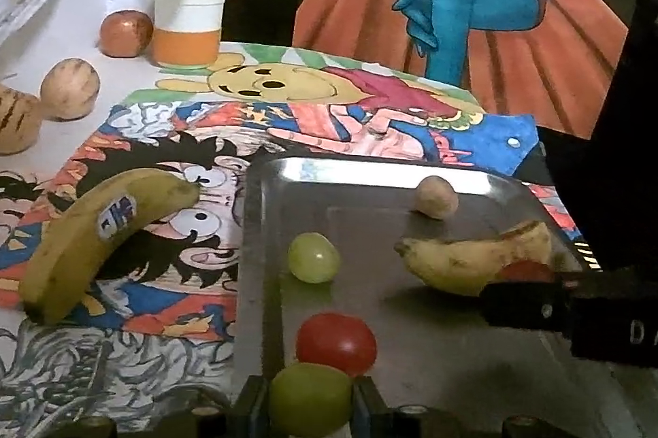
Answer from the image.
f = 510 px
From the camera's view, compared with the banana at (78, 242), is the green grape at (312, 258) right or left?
Right
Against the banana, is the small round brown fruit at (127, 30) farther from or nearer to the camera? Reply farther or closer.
Farther
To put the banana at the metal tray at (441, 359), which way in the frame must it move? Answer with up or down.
Down
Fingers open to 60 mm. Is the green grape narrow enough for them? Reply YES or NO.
YES
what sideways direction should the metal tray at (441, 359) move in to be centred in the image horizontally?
Left
